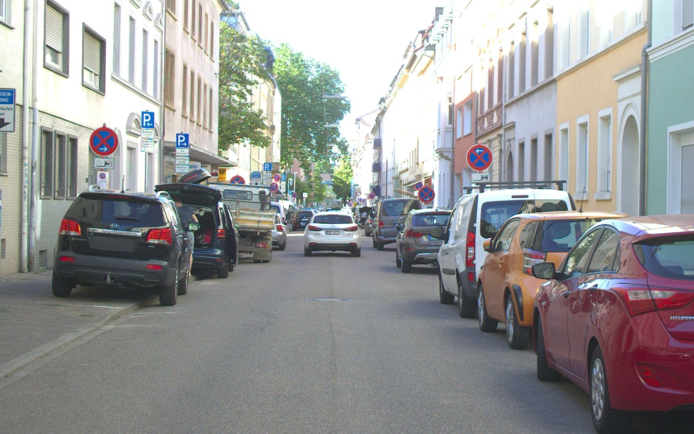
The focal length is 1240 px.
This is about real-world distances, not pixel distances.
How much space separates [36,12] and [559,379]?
17.0 m

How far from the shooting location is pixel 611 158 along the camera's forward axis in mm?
26977

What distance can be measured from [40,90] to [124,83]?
10.0 metres

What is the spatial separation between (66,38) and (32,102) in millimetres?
3558

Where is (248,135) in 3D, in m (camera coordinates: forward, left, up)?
(77.04, 6.13, 5.03)

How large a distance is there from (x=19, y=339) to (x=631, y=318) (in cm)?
775

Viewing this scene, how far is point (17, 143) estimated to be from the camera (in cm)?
2379

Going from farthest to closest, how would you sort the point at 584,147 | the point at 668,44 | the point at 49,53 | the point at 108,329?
1. the point at 584,147
2. the point at 49,53
3. the point at 668,44
4. the point at 108,329

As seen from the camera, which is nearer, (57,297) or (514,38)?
(57,297)

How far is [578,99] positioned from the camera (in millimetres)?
30856

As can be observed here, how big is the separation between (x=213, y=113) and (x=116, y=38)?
2418cm

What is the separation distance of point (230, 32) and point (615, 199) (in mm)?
41151

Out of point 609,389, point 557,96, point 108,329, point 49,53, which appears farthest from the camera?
point 557,96

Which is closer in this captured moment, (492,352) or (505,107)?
(492,352)

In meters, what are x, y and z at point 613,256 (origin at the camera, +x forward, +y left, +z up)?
(9.04, -1.94, -0.28)

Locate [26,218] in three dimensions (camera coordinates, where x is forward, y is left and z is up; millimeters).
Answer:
(24500, 6319, -19)

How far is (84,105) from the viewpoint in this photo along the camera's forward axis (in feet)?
95.9

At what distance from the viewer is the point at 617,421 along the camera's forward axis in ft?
26.3

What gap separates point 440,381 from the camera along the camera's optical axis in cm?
1090

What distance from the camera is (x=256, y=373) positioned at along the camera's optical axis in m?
11.2

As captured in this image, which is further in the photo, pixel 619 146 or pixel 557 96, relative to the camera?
pixel 557 96

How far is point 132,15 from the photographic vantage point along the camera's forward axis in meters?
36.1

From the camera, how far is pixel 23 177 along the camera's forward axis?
24.0 m
